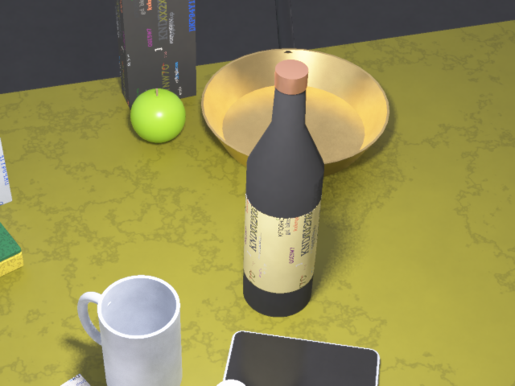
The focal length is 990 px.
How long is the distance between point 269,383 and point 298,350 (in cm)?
5.3

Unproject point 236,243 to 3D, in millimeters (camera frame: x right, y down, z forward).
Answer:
(-24, 58, 1148)

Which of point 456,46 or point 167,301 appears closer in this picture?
point 167,301

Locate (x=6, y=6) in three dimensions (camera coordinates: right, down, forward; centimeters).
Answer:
(-72.5, -54.1, 287.7)

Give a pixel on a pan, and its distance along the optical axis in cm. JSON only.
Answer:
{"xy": [331, 100], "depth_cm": 134.0}

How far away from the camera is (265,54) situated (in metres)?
1.348

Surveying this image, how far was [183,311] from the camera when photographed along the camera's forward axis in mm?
1071

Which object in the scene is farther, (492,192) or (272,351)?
(492,192)

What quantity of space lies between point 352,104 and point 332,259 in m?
0.280

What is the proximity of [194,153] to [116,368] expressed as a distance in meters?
0.384

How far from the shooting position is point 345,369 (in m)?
1.012

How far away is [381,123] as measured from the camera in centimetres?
125.8

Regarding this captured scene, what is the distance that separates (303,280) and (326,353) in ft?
0.260

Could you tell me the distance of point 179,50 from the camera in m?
1.284

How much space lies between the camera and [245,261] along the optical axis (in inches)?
41.30

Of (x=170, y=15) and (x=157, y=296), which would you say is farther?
(x=170, y=15)

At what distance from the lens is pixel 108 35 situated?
2.783 m

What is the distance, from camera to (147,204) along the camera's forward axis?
3.902 feet
